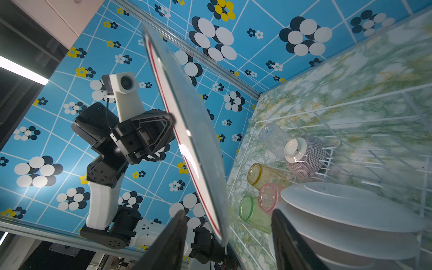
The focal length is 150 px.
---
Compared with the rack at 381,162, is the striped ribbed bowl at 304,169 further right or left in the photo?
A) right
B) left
B

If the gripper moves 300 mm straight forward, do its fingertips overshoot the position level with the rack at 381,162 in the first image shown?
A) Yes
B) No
A

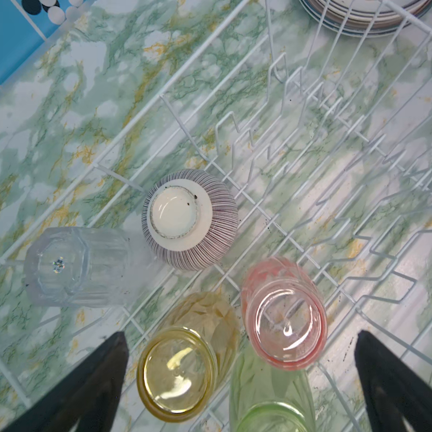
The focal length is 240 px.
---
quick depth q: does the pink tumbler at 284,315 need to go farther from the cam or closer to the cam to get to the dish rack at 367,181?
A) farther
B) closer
A

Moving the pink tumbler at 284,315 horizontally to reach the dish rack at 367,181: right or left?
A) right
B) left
A

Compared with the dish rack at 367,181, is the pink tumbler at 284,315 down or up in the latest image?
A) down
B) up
A

